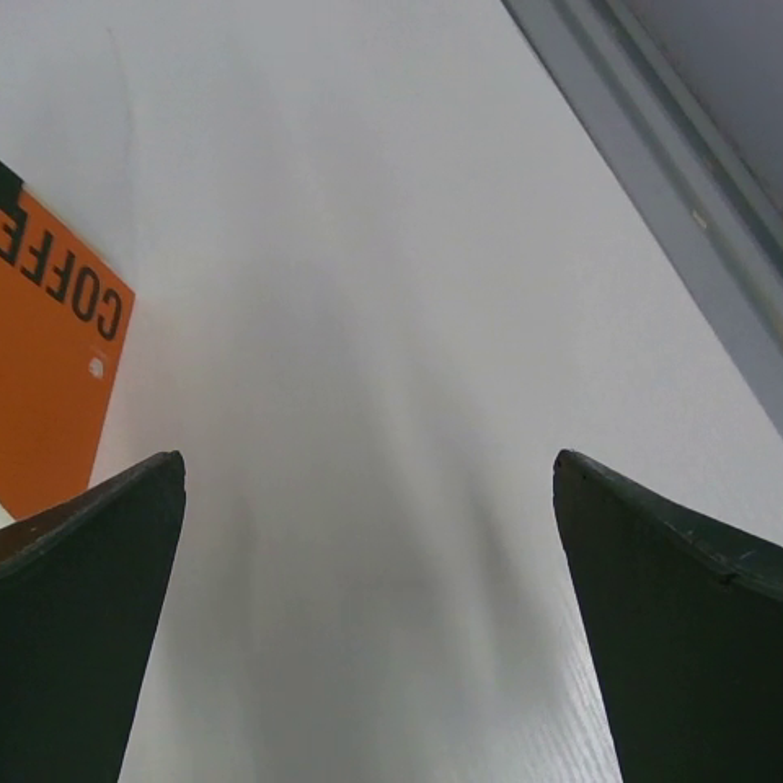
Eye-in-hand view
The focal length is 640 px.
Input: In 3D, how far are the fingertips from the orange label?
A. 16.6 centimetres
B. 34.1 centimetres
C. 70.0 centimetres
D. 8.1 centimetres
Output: A
